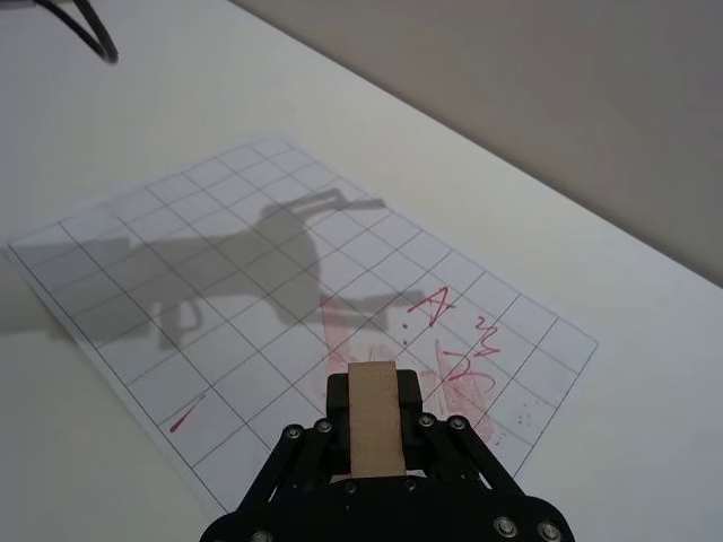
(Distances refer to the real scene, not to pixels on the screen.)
The distance separating the point at (202, 261) and the point at (538, 399) is roughly 9in.
Comparing the point at (486, 385) and the point at (87, 225), the smaller distance from the camera belongs to the point at (486, 385).
Comparing the point at (34, 157) and the point at (538, 399), the more distant object is the point at (34, 157).
Weighing the point at (234, 438) against the point at (202, 261) for camera distance, the nearer is the point at (234, 438).
The z-distance from the camera to the point at (504, 427) is 9in.
The vector from the point at (34, 157) to the point at (486, 385) has a length of 15in.
